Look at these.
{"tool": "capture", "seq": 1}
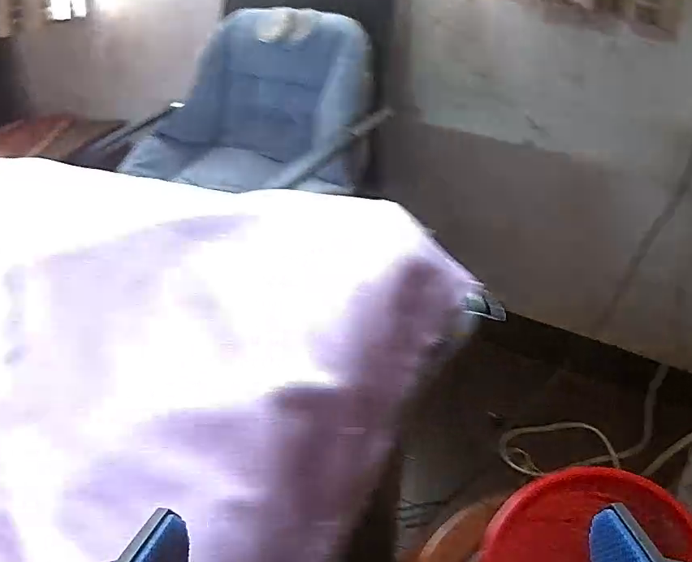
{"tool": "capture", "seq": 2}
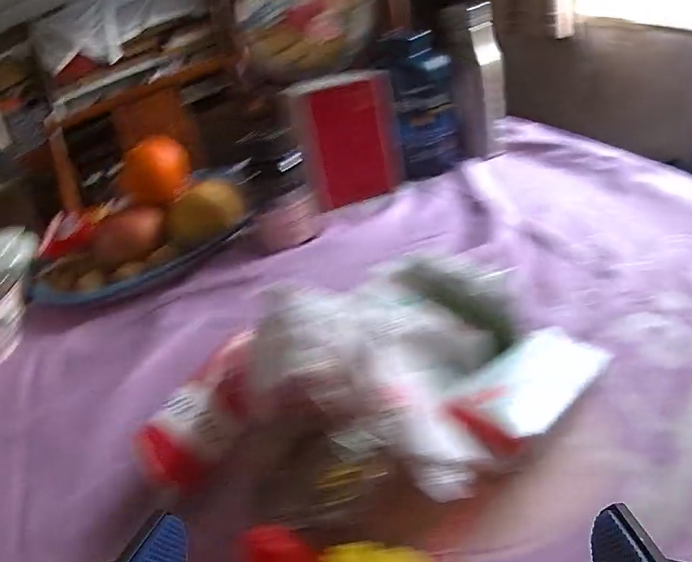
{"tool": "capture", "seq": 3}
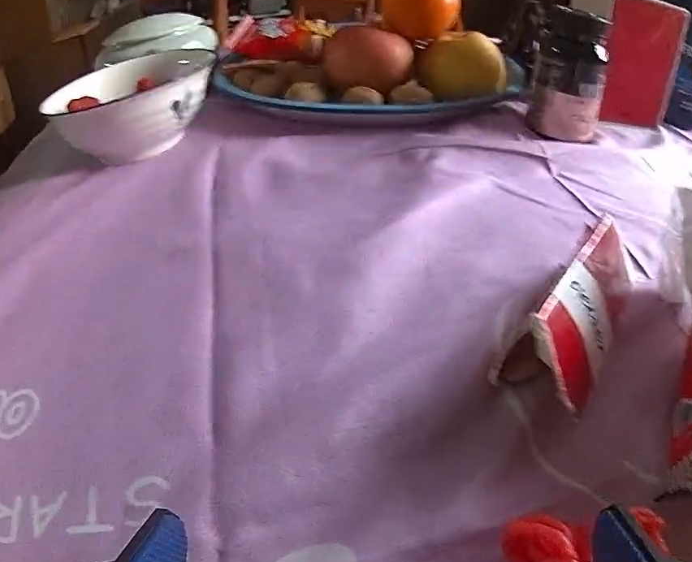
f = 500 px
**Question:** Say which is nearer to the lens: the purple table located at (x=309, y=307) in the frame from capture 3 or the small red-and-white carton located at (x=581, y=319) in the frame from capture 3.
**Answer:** The small red-and-white carton

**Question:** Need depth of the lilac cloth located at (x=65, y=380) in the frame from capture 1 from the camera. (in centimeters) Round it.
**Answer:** Approximately 21 centimetres

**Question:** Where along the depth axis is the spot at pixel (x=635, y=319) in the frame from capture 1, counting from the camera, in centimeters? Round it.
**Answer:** Approximately 99 centimetres

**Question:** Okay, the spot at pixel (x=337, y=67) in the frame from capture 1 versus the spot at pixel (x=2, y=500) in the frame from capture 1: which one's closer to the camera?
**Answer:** The spot at pixel (x=2, y=500) in the frame from capture 1

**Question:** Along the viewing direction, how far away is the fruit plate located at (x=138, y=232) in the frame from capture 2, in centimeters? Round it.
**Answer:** Approximately 50 centimetres

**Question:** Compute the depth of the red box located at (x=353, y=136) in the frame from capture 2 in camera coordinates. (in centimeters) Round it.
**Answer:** Approximately 54 centimetres

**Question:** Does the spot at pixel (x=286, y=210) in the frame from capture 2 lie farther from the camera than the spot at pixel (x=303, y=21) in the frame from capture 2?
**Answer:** No

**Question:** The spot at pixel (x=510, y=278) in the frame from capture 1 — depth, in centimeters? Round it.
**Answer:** Approximately 109 centimetres

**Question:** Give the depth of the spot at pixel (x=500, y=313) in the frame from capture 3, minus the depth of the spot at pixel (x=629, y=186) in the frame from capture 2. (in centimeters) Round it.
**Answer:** -26 centimetres

